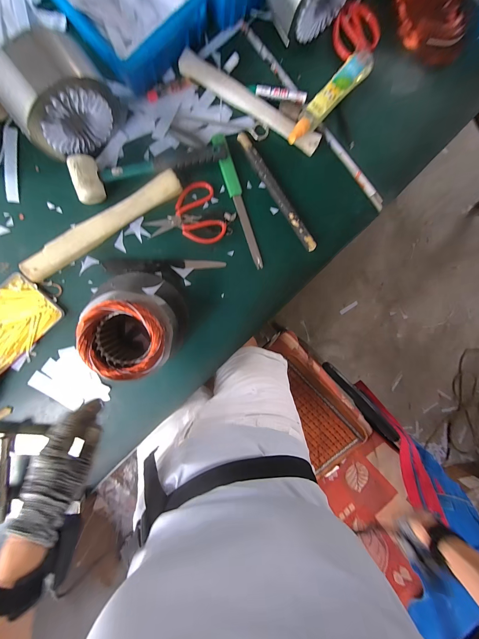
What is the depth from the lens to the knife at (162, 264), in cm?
51.2
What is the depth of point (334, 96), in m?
0.477
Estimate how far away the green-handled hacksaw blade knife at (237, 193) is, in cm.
51.3
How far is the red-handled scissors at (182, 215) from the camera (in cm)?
50.0
